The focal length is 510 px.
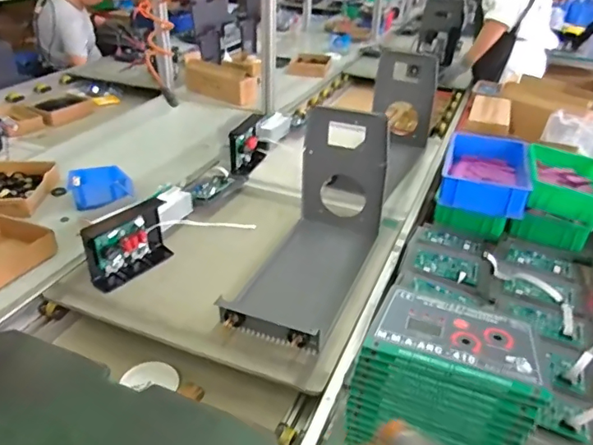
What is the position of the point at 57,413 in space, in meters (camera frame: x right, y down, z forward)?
(-0.347, 0.278, 0.741)

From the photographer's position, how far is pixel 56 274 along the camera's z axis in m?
1.05

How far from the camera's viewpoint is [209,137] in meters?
1.67

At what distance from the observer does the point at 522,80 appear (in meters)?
1.83

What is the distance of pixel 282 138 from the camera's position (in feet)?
5.42

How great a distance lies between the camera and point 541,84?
5.823 ft

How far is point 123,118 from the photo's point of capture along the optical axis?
70.73 inches

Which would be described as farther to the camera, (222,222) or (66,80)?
(66,80)

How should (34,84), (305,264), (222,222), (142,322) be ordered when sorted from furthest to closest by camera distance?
(34,84) → (222,222) → (305,264) → (142,322)

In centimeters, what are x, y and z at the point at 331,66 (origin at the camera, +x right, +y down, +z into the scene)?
(16.8, -74.8, 244.6)

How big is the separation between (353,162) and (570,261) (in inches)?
22.05

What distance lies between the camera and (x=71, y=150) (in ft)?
4.98

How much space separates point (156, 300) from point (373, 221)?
0.51 metres

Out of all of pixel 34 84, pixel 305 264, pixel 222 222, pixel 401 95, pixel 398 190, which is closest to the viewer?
pixel 305 264

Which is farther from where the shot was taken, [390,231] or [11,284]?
[390,231]

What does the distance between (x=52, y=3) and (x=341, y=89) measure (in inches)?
54.84

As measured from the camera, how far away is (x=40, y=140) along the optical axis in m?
1.72

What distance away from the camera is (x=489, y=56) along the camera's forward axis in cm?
219.3

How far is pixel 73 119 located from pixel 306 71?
103.5 cm

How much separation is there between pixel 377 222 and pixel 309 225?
6.29 inches

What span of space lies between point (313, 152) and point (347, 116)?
0.11 m

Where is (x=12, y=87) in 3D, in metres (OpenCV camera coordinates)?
(-1.138, -0.542, 2.043)

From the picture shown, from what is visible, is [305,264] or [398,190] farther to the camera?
[398,190]
